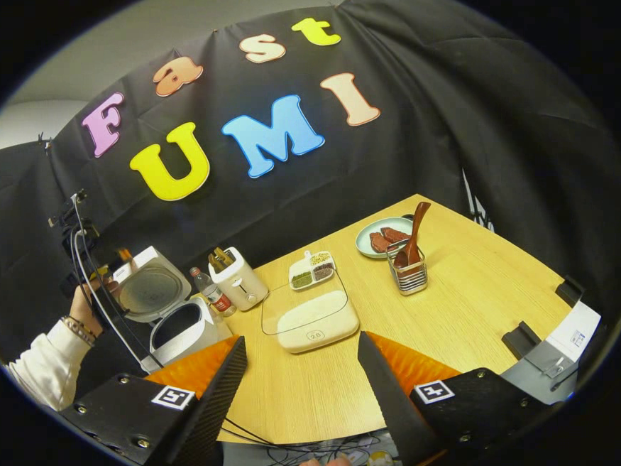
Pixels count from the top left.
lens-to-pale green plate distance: 0.744 metres.
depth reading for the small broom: Can't see any small broom.
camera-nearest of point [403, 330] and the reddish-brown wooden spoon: Point [403, 330].
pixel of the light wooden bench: [480, 295]
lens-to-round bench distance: Not found.
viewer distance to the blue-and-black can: No blue-and-black can visible.
